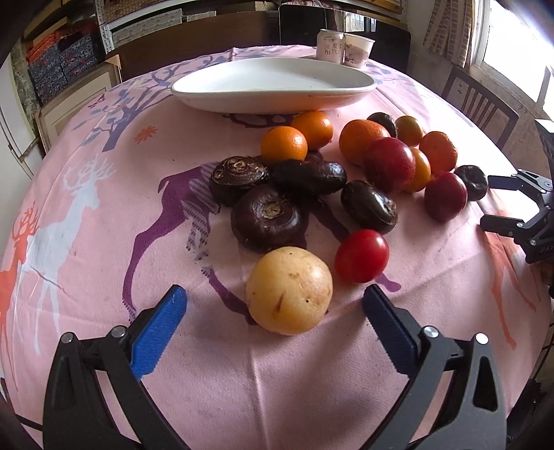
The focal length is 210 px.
If a lamp at the camera lit two equally pale objects, which would get more light, the pale yellow round fruit at pixel (289, 286) or the dark brown fruit at pixel (235, 175)? the pale yellow round fruit
Consider two claims. First: the orange at pixel (314, 124) is farther from the lens than the pale yellow round fruit at pixel (289, 286). Second: the pale yellow round fruit at pixel (289, 286) is farther from the lens than the orange at pixel (314, 124). Which one is correct, the second claim or the first claim? the first claim
